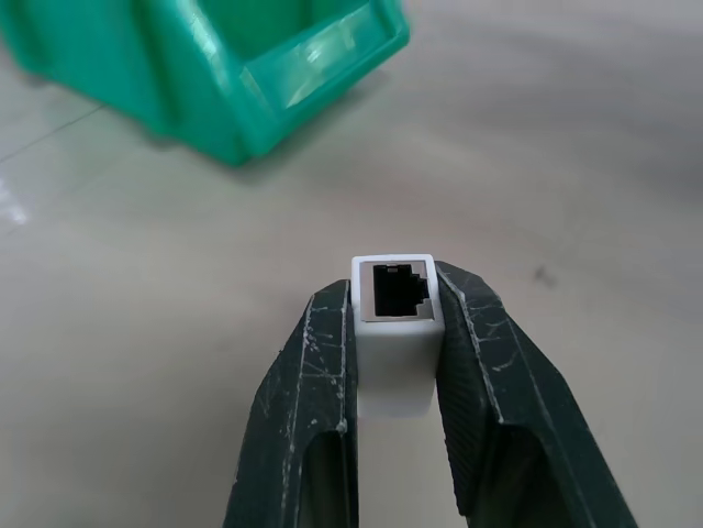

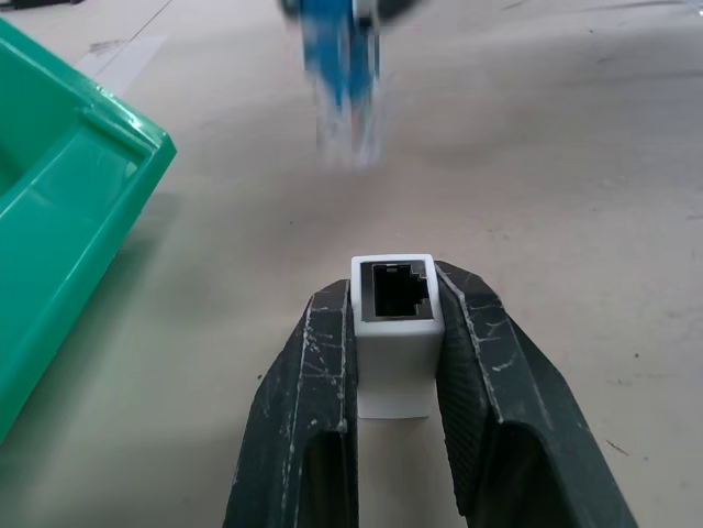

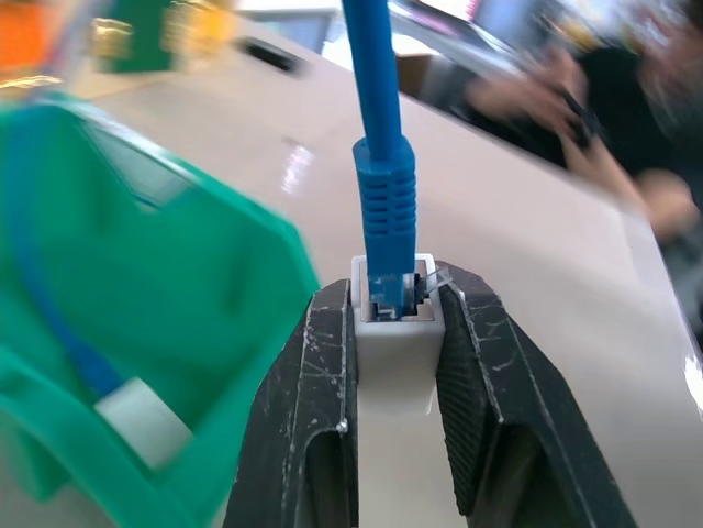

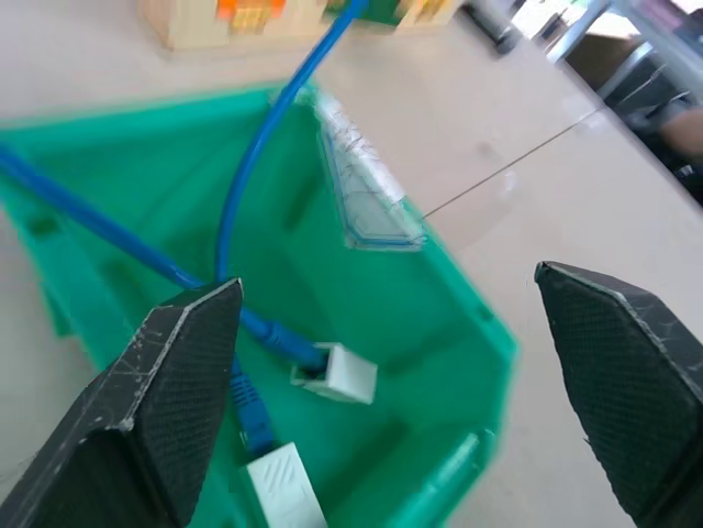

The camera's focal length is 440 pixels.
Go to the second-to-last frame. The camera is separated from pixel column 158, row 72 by 0.430 meters.
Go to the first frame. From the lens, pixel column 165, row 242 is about 0.149 meters away.
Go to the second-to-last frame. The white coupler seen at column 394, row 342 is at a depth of 0.080 meters.
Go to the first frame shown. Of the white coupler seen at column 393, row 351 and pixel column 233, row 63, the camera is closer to the white coupler seen at column 393, row 351.
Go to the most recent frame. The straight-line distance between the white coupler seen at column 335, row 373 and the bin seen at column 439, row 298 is 0.055 meters.
